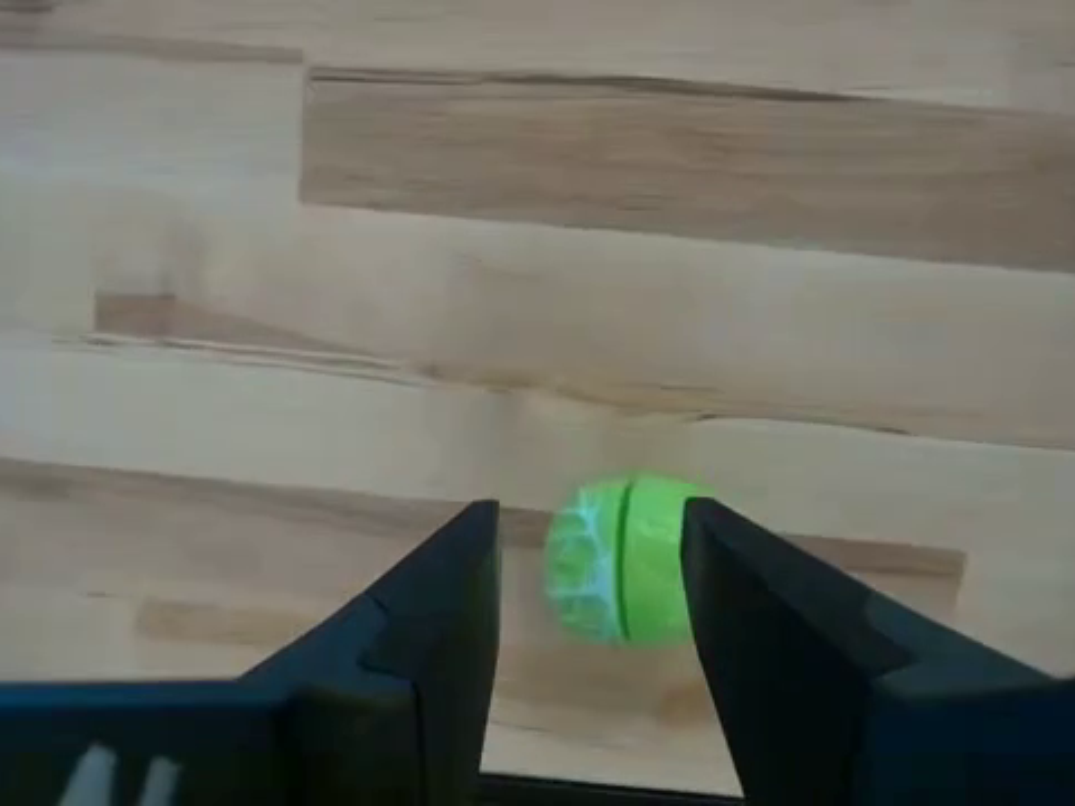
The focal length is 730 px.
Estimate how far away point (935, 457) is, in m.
0.224
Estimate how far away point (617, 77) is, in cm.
20.8
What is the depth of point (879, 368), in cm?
22.0
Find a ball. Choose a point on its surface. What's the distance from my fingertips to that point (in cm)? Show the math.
Where the fingertips would meet: at (602, 529), depth ≈ 10.9 cm
Ball: at (614, 589), depth ≈ 19.4 cm
Forward = object depth − fingertip depth = 19.4 − 10.9 = 8.5 cm
Right of the fingertips ≈ 1.1 cm
Down from the fingertips ≈ 3.1 cm
Straight-line distance = √(forward² + right² + down²) = √(8.5² + 1.1² + 3.1²) = 9.1 cm
